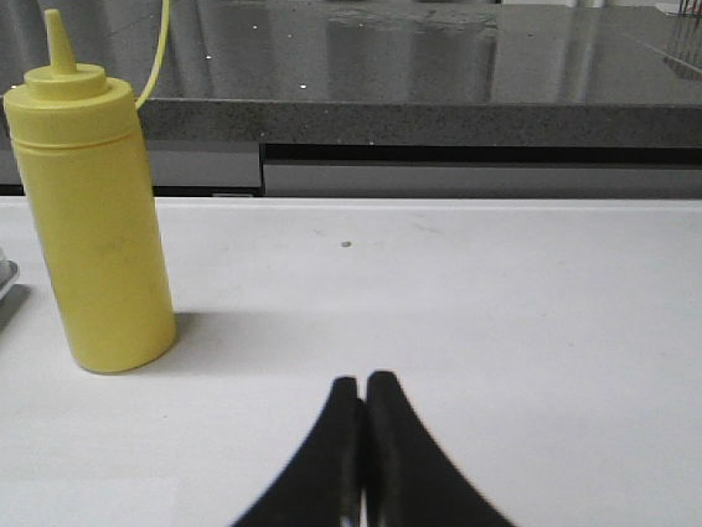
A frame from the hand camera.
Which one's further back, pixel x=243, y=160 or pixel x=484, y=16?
That would be pixel x=484, y=16.
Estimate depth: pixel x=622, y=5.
The camera is 107.8 centimeters from pixel x=622, y=5.
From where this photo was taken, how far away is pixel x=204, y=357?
Its depth is about 38.3 centimeters.
